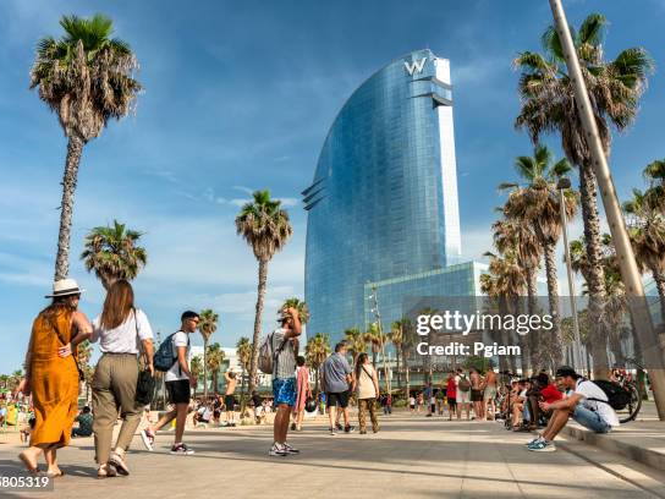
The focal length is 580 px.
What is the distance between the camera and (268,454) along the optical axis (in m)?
7.54

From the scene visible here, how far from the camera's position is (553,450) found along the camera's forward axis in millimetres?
7574

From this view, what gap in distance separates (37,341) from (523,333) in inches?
2023

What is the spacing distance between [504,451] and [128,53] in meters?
20.5

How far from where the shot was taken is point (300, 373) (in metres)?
13.2

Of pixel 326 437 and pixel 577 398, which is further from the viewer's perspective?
pixel 326 437

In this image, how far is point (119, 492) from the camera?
4.28 meters

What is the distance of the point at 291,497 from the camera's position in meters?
4.06

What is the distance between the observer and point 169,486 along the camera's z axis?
15.2 ft

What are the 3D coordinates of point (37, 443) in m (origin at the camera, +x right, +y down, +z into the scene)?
(-2.43, 1.60, 4.81)

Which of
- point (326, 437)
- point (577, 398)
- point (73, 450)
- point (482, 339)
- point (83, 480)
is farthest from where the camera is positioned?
point (482, 339)

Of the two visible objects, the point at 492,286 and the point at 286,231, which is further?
the point at 492,286

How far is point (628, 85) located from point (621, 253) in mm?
10827

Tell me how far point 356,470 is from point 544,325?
4569 cm

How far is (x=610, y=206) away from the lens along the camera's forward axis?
1000 centimetres

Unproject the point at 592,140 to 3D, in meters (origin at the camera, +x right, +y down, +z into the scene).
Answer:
(4.61, -1.94, 10.32)

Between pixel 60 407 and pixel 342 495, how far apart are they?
2561mm

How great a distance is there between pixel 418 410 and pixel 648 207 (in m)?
18.4

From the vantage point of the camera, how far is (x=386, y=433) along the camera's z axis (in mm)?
12370

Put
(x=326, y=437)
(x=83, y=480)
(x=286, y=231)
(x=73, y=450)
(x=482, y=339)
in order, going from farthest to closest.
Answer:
1. (x=482, y=339)
2. (x=286, y=231)
3. (x=326, y=437)
4. (x=73, y=450)
5. (x=83, y=480)

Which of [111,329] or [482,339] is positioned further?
[482,339]

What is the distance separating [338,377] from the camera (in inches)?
478

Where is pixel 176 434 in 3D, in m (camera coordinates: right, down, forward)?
(-2.13, 2.53, 7.96)
